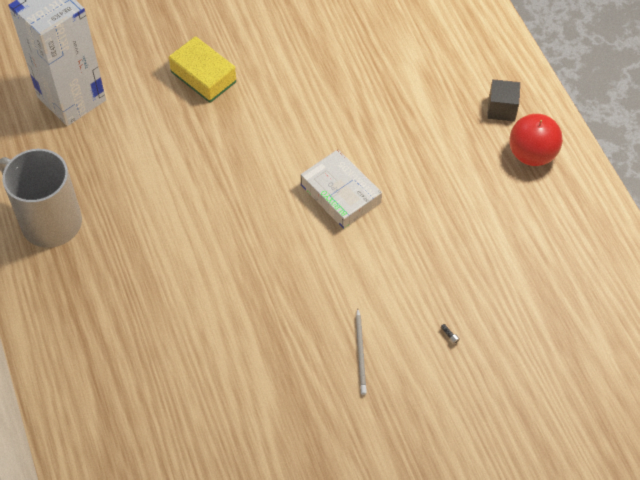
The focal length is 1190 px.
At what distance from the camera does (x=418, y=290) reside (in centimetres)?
157.8

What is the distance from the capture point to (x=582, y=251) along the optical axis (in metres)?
1.611

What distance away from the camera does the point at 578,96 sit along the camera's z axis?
261.9 cm

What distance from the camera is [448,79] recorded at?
1765 millimetres

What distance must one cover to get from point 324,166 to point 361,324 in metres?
0.241

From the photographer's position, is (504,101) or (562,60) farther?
(562,60)

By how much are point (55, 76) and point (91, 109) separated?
0.116m

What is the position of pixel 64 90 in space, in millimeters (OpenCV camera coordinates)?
(-357, -209, 1656)

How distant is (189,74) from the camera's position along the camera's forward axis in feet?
5.656

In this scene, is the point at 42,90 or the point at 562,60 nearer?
the point at 42,90

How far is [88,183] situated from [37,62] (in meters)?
0.180

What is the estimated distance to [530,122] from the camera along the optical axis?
164.1 centimetres

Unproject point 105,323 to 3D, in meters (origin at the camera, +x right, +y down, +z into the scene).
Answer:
(-0.280, 0.109, 1.550)

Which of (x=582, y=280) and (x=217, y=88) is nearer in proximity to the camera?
(x=582, y=280)

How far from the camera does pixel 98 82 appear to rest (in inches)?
66.88

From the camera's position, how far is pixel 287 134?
5.612 feet

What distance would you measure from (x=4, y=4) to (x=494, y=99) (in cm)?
77.0
